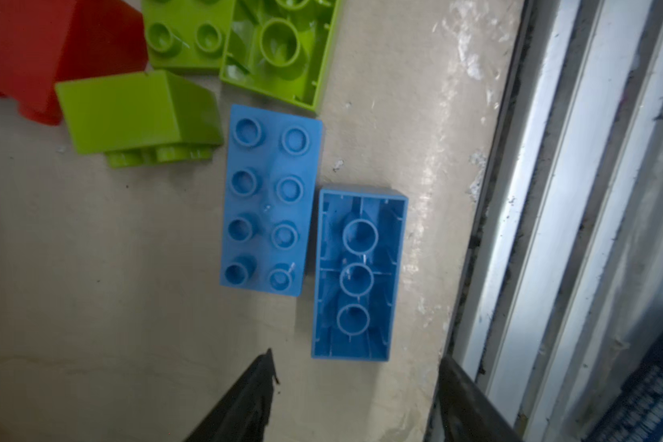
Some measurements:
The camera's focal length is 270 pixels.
With the blue brick seen at (274, 142) as the goal, is the required motion of the lime green lego seen at (141, 117) to the left or to the right in the image?
[1] left
[2] right
2
Would the gripper, opening to 16 mm, be too small for the lime green lego seen at (141, 117)?
[1] Yes
[2] No
1
Across the image, toward the blue brick seen at (274, 142), which way does the red lego seen at (61, 32) need to go? Left or right?
[1] right
[2] left
1
is the blue brick seen at (274, 142) narrow enough for a gripper opening of 20 mm?
[1] Yes
[2] No
2
